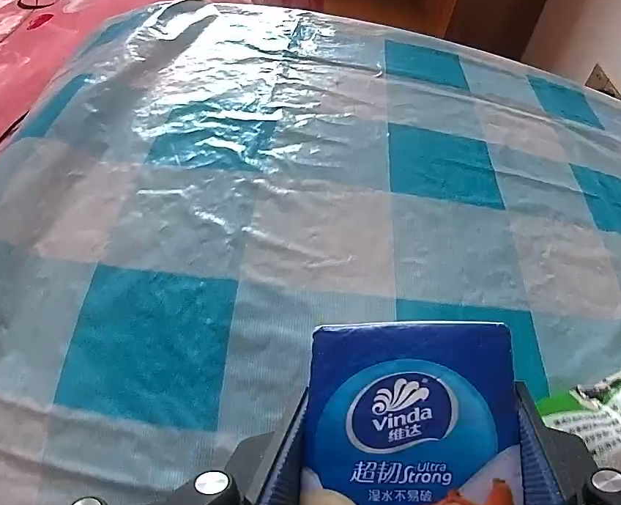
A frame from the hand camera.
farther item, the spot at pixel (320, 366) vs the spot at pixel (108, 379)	spot at pixel (108, 379)
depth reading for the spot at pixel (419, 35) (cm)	31.3
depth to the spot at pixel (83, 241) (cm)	16.1
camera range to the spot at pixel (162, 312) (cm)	14.7
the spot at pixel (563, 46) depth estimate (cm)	110.1
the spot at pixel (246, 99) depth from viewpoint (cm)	22.9
